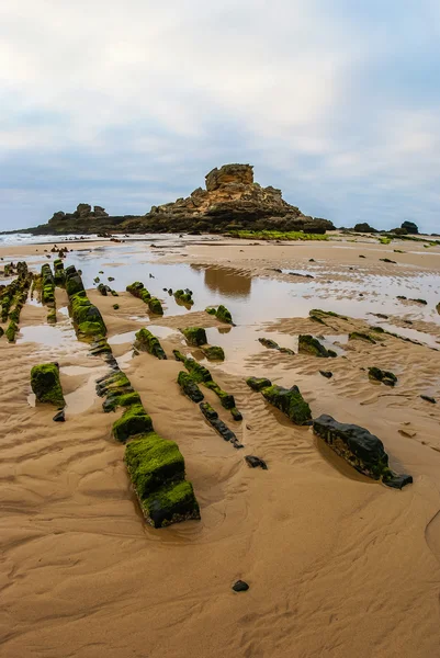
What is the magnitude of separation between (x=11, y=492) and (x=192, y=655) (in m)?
2.58

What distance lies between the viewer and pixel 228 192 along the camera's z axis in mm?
71562

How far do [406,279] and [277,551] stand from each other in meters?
19.7

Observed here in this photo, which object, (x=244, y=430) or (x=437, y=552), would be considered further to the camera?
(x=244, y=430)

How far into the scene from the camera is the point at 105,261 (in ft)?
87.8

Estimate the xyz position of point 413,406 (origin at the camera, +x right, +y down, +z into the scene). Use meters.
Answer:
(3.32, 1.33, 6.39)

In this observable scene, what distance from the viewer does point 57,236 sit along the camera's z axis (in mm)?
66188

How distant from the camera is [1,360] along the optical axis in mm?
7801

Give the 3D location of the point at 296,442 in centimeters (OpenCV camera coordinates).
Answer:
(109, 161, 526)

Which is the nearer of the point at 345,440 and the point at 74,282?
the point at 345,440

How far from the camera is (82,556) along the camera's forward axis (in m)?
3.37

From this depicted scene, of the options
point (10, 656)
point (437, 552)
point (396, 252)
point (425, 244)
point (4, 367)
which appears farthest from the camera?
point (425, 244)

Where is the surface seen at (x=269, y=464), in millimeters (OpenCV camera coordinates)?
(636, 1746, 4789)

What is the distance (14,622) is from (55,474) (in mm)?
1727

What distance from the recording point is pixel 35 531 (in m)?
3.60

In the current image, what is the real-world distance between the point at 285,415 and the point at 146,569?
322cm

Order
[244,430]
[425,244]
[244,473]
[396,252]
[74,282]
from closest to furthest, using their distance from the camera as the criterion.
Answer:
[244,473] → [244,430] → [74,282] → [396,252] → [425,244]

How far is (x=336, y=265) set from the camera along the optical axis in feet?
80.6

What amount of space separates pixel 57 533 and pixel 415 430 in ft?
16.2

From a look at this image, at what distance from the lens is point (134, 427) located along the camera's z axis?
5020 mm

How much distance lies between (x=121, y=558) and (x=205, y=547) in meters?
0.77

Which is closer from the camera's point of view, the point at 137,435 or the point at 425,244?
the point at 137,435

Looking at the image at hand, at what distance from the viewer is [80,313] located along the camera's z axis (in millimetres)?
10766
